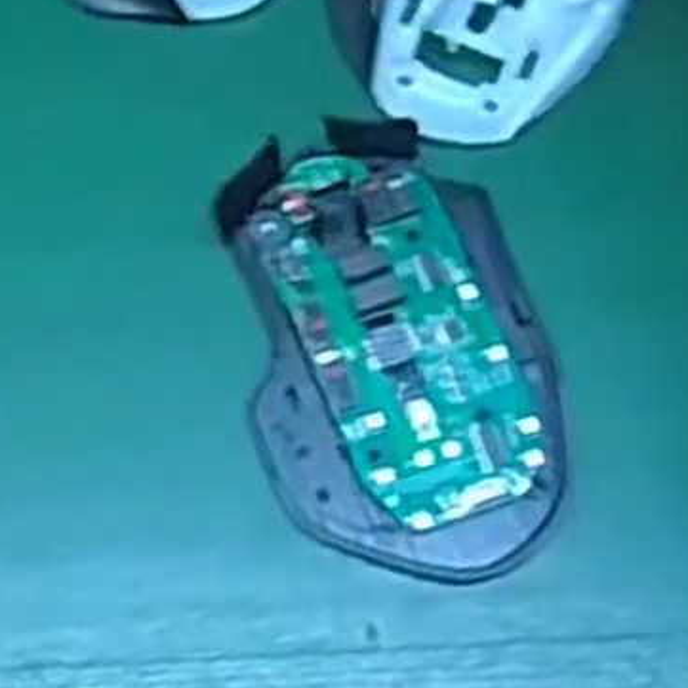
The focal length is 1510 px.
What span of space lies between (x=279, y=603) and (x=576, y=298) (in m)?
0.163

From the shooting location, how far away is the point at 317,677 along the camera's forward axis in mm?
356

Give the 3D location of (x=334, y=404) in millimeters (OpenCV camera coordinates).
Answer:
(-3, 15, 370)

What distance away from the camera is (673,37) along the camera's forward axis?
45.1cm

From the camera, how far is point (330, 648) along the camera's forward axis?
0.359 m

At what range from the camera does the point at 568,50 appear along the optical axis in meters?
0.398

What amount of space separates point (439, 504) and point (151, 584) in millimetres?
71

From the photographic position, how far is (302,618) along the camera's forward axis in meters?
0.360

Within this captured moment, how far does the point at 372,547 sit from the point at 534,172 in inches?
6.23

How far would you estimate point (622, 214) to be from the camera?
1.540 feet

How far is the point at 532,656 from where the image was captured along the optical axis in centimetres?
36.0

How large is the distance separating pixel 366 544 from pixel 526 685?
0.049 m

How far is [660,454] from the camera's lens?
1.547 ft

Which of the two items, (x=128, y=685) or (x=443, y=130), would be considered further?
(x=443, y=130)

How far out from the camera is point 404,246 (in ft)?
1.268

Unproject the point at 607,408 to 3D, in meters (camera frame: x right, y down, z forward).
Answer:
(0.080, 0.020, 0.476)

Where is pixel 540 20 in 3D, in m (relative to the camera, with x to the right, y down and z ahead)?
(0.049, -0.082, 0.394)

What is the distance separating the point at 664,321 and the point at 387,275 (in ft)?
0.398

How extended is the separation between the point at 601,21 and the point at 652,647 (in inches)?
6.22

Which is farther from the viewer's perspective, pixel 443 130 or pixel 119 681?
pixel 443 130
